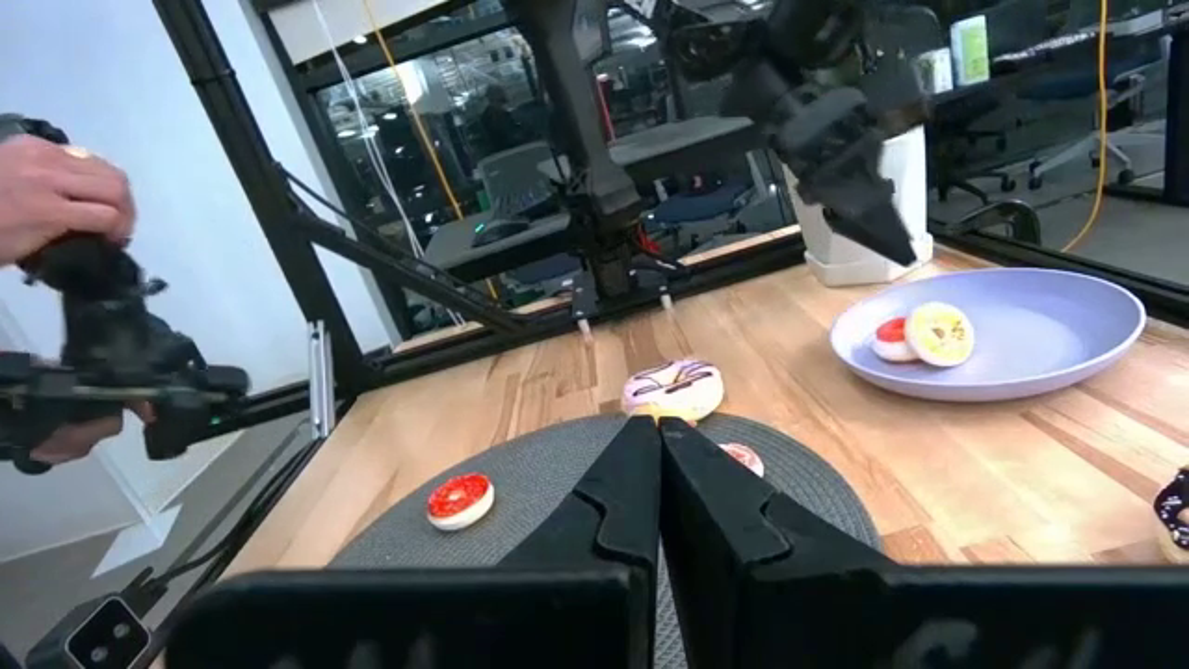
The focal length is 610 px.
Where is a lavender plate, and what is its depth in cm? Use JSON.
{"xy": [1054, 318], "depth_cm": 44.3}
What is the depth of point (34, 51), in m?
2.399
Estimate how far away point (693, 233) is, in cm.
300.6
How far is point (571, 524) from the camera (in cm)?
6.6
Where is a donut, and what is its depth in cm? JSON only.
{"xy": [465, 495], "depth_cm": 43.4}
